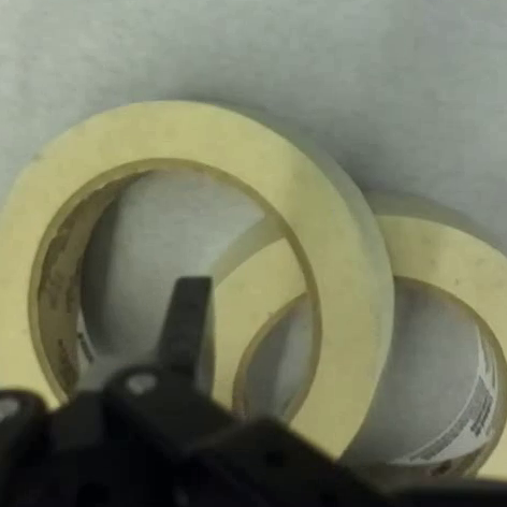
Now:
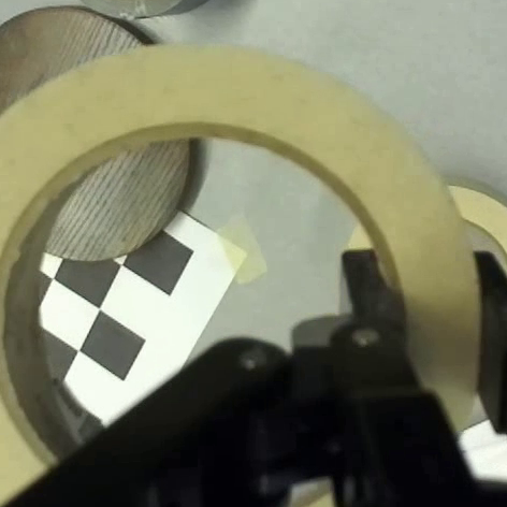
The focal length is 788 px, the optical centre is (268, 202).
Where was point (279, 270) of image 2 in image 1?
hidden
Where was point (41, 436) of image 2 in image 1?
moved
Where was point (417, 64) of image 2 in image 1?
out of view
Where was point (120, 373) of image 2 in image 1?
out of view
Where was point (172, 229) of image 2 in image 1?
out of view
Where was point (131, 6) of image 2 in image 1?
out of view
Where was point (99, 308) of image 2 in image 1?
out of view
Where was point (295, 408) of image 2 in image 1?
on the gripper
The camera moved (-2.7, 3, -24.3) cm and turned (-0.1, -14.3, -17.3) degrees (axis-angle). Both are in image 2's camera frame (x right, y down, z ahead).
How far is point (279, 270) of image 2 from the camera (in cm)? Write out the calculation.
In image 1: hidden, so can't triangulate
Depth ~ 52.4 cm
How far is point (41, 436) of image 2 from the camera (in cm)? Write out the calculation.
In image 1: it moved, so can't triangulate
Depth ~ 15.5 cm
